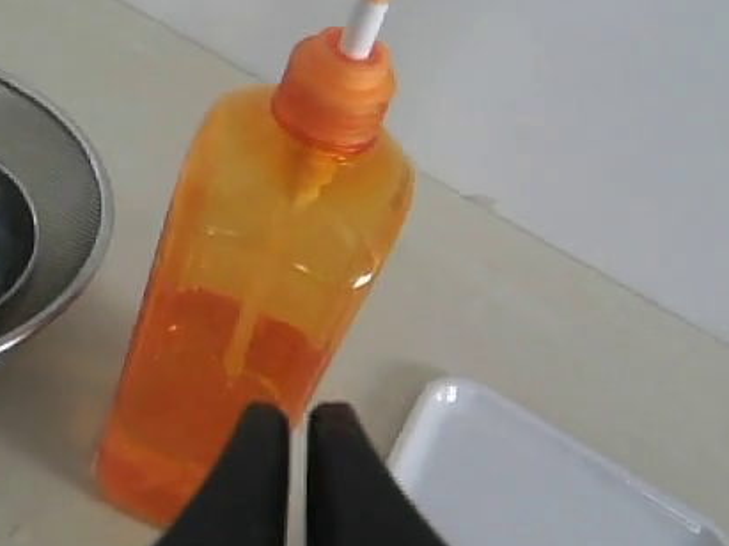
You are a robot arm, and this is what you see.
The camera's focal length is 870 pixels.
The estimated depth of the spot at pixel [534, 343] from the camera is 57.4 centimeters.
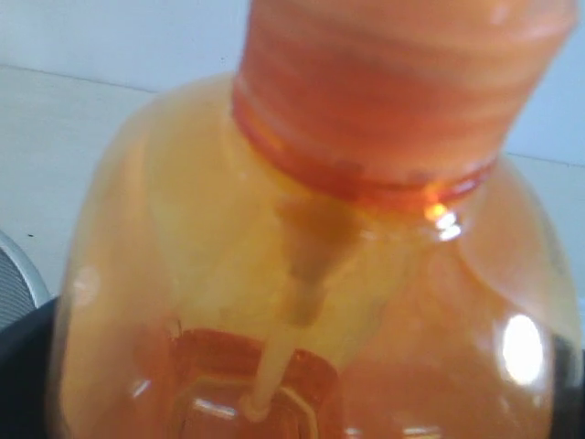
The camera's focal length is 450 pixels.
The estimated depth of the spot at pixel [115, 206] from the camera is 31.0 centimeters.
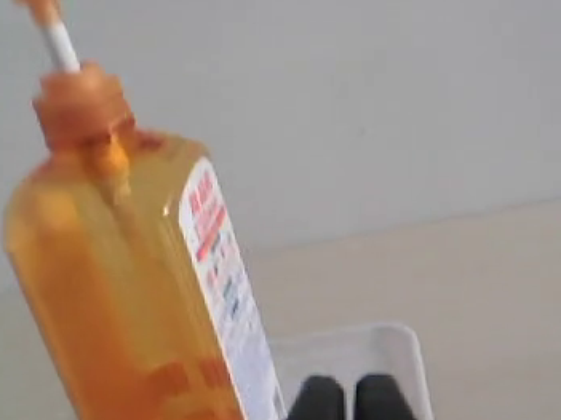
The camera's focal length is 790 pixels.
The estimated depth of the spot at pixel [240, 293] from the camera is 38.5 centimeters.
